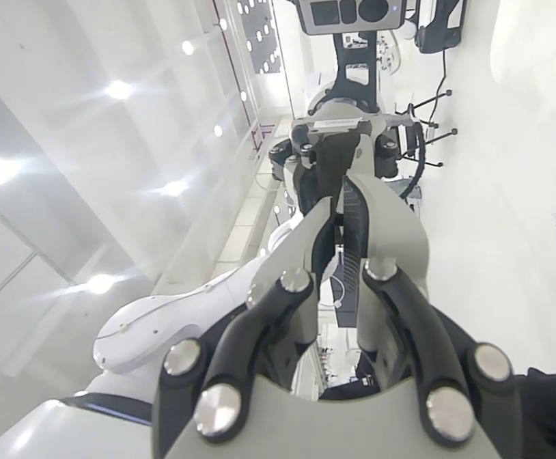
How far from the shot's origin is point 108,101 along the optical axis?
15.590 feet

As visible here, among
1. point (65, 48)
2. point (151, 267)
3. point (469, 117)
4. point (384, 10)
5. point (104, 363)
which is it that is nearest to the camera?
point (384, 10)

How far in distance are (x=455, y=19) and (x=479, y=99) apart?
85.4cm

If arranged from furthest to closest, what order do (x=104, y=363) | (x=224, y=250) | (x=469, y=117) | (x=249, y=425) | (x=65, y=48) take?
(x=224, y=250) → (x=65, y=48) → (x=469, y=117) → (x=104, y=363) → (x=249, y=425)

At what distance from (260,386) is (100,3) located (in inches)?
236.42

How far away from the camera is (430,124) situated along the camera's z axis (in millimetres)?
3051

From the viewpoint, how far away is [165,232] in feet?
18.823

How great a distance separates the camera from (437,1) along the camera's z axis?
1.985 metres

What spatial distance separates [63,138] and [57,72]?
81.8 cm

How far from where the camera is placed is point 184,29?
18.226 feet

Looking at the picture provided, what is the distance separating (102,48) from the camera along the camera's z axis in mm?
4599

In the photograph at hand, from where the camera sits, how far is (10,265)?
4.244 metres

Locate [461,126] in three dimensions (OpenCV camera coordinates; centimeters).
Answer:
(155.0, -86.9, 223.3)

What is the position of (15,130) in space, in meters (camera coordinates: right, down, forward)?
(-2.918, -1.183, 4.046)

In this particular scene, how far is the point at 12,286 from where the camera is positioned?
4.284m

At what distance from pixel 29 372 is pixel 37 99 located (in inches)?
127.90

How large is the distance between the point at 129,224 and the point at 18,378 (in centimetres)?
208.1

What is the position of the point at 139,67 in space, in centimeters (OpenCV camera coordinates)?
(-210.9, -259.6, 504.2)

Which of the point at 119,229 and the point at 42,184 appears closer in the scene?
the point at 42,184

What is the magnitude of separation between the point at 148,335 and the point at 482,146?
2221 millimetres

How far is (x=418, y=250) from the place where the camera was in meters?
0.089

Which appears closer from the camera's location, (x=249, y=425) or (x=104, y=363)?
(x=249, y=425)

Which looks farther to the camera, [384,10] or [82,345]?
[82,345]
